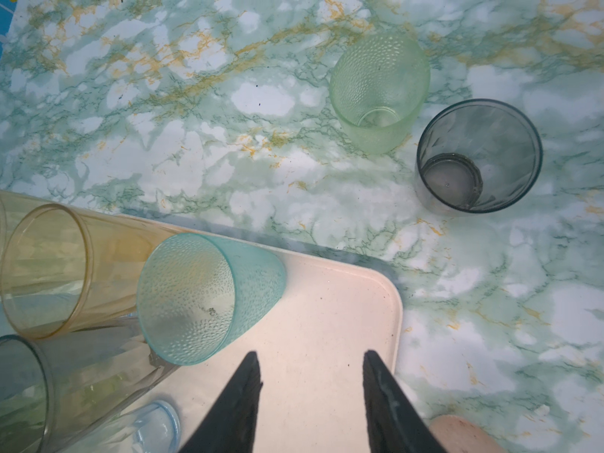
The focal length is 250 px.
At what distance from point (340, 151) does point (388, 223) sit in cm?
8.8

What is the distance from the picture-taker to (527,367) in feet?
0.690

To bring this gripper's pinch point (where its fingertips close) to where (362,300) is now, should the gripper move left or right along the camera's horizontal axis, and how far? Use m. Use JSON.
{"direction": "right", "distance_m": 0.058}

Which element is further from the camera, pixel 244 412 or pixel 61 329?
pixel 61 329

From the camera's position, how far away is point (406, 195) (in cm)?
25.1

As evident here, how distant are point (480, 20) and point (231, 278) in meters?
0.332

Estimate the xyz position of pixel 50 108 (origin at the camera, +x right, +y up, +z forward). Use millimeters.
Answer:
(-405, 177, 408)

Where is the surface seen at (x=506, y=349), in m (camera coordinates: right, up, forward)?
(0.173, -0.097, 0.215)

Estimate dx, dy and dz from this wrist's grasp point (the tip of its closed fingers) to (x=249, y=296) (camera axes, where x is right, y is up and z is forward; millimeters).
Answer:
(-37, 5, 78)

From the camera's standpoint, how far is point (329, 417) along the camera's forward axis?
0.804 ft

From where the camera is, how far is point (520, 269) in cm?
21.9

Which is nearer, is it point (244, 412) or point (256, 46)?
point (244, 412)

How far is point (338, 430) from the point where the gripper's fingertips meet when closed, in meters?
0.198

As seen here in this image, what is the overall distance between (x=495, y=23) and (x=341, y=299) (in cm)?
30.0

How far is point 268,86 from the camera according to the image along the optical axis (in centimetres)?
30.8

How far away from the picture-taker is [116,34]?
389mm

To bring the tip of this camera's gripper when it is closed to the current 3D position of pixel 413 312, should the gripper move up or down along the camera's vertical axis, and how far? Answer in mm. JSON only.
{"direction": "down", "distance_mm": 26}

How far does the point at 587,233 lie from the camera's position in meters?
0.210

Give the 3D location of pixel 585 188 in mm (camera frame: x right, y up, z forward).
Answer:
(242, 30, 214)

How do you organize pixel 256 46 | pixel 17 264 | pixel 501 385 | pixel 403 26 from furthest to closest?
pixel 256 46, pixel 403 26, pixel 501 385, pixel 17 264

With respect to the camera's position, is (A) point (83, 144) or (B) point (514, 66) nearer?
(B) point (514, 66)

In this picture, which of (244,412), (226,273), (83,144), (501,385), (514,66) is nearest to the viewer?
(244,412)

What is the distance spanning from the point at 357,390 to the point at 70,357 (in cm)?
22.9

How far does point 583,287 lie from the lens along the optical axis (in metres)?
0.206

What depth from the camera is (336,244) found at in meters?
0.264

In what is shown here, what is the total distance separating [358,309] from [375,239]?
0.216 feet
